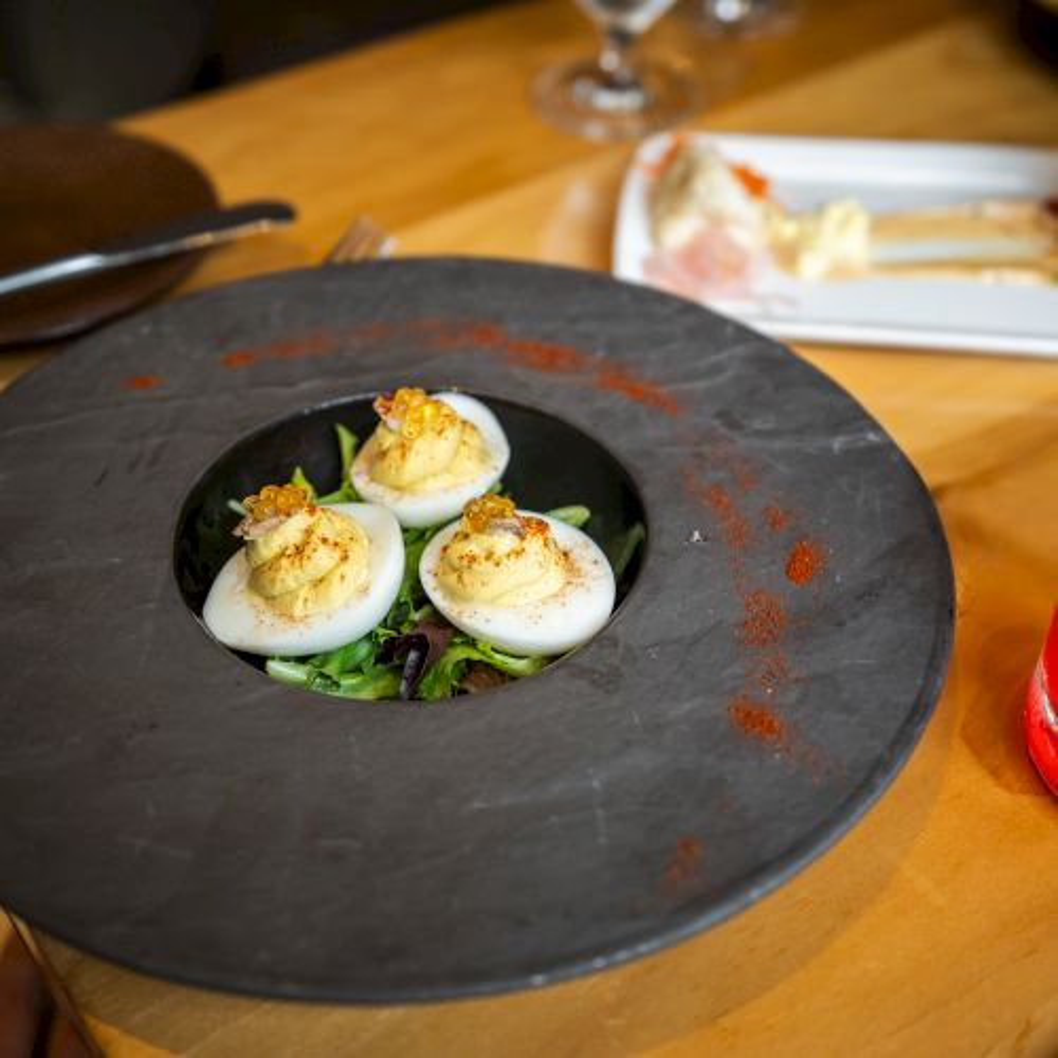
**Which one is farther, camera-wise: the egg white half at (540, 614) or the metal fork?
a) the egg white half b) the metal fork**
b

**Tell me the distance from the camera to the spot at (39, 650).
a) 56cm b) 259cm c) 93cm d) 156cm**
a

**Determine the additional camera distance of the spot at (43, 85) over the spot at (756, 722).
a) 46cm b) 96cm**
a

**camera to the deviled egg at (305, 574) distance pls
a) 106cm b) 59cm c) 33cm d) 189cm**
b

**Estimate depth: the spot at (834, 635).
a) 57cm b) 92cm c) 151cm**
a

